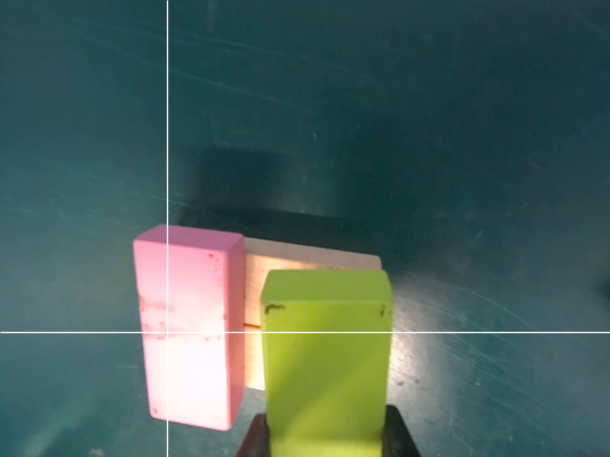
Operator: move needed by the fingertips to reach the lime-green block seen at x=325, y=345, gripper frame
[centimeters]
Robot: 0.4 cm right / 3.4 cm up / 0.5 cm back.
